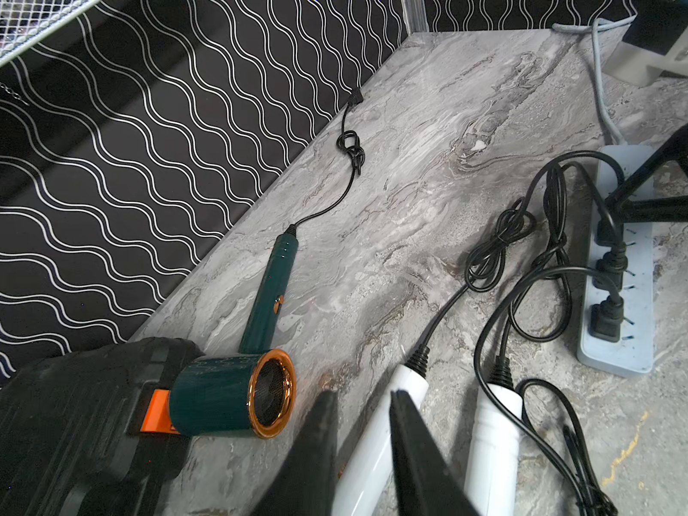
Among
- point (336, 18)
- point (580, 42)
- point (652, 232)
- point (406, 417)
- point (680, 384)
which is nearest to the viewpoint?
point (406, 417)

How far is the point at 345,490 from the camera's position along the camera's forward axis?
232 mm

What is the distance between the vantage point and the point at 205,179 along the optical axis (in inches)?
19.93

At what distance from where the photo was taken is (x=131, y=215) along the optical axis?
458 millimetres

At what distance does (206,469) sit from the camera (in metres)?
0.333

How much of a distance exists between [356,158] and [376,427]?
0.355 m

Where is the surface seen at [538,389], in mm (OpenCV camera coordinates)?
(170, 106, 244)

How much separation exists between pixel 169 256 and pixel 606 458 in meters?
0.592

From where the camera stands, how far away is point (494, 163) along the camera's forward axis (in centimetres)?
37.7

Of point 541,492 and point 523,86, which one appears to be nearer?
point 541,492

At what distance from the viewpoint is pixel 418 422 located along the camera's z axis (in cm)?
7.7

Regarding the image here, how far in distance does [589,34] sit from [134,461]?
0.797m

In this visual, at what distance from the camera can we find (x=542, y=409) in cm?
23.7

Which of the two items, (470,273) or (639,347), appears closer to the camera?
(639,347)

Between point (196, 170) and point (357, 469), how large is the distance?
46.3 centimetres

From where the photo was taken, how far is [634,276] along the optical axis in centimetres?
23.1

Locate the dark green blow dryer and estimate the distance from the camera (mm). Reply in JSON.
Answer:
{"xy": [225, 398], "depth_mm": 281}

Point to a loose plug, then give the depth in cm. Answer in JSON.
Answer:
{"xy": [353, 96], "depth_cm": 56.7}

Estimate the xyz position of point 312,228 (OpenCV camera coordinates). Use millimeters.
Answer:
(-46, -43, 452)
